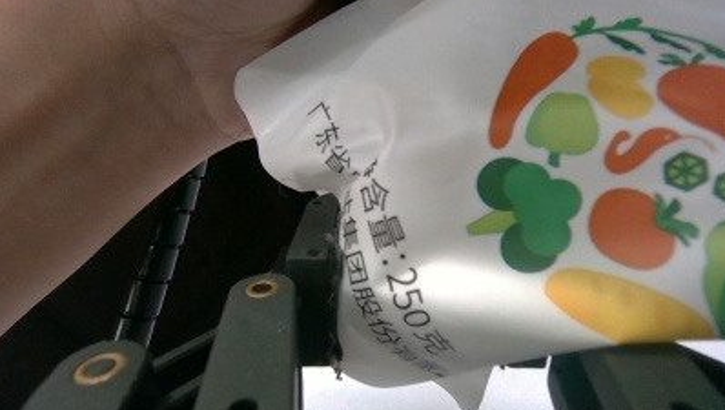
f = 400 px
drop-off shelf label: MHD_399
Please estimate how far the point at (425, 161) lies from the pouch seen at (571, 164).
0.9 inches.
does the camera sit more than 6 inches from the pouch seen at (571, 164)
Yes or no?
No.
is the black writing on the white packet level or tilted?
tilted
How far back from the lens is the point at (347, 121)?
3.3 inches.
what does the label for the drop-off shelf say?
MHD_399
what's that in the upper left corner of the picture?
it's part of a person's bare hand and arm.
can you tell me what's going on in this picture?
a shiny white packet printed with colourful vegetables and chinese text fills most of the right side. a person's hand and arm come in from the upper left, and dark gripper parts show along the bottom. the background on the left is very dark, with a bright white area at the bottom.
